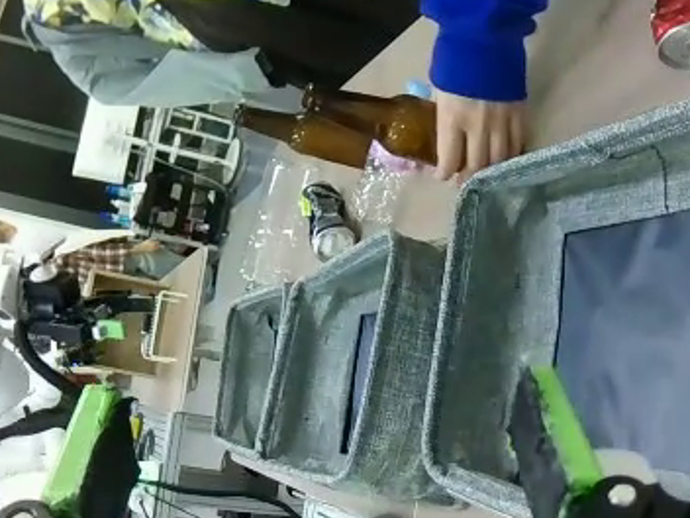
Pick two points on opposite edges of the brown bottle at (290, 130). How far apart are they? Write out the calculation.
Actual size ≈ 16.3 cm
Opposite edges: (238, 117), (367, 149)
Apparent size = sqrt((367 - 238)^2 + (149 - 117)^2) = 133 px
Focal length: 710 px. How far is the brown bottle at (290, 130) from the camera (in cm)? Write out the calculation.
Depth = focal length * actual size / apparent size = 710 * 16.3 / 133 = 87.0 cm
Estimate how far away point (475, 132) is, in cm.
57.6
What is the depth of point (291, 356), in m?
0.824
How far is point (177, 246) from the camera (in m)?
4.719
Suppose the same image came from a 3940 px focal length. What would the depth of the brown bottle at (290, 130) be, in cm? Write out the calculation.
Depth = focal length * actual size / apparent size = 3940 * 16.3 / 133 = 482.9 cm
